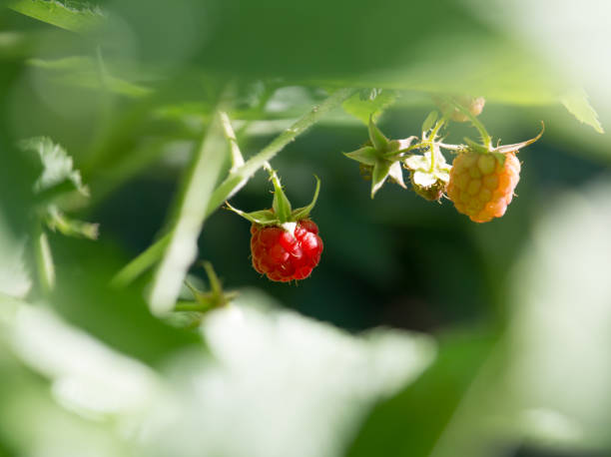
> From where this photo was taken, how far away is the raspberry at x=483, y=184 in inches? Digits only.
9.5
> What's the camera depth reading for the thin stem at x=237, y=180 in inches? Digits only.
8.5
> Would the surface at x=474, y=21 be farther from the viewpoint than the ripe red raspberry at x=286, y=250? Reply YES or NO.
NO
> Is the berry cluster at x=434, y=174 less than 4 inches out from the lens? Reply YES or NO.
NO
